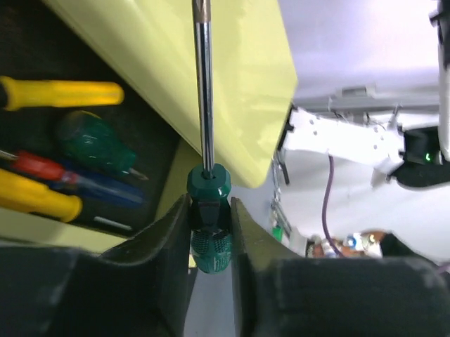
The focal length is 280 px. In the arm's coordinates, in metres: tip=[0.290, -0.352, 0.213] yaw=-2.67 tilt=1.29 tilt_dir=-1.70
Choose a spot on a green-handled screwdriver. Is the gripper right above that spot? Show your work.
Green-handled screwdriver: at (208, 179)
Where the gripper would land: (86, 195)
Gap right in the image ≈ -0.018 m (measured in the arm's xy plane; from this camera angle, the point appears right of the landing spot)
Gap up in the image ≈ 0.013 m
Image right, in the arm's axes = (cos(yaw), sin(yaw)) = (cos(-2.67), sin(-2.67)) = (-0.891, -0.454)
Image up, in the arm's axes = (-sin(yaw), cos(yaw)) = (0.454, -0.891)
Move = gap right × image right + gap up × image up = -0.018 × (-0.891, -0.454) + 0.013 × (0.454, -0.891) = (0.022, -0.003) m
New position = tip + move = (0.290, -0.352) + (0.022, -0.003) = (0.312, -0.355) m
Length of the move = √(0.022² + (-0.003)²) = 0.022 m
Lined up (within 0.02 m)? 0.022 ≥ 0.02, so no
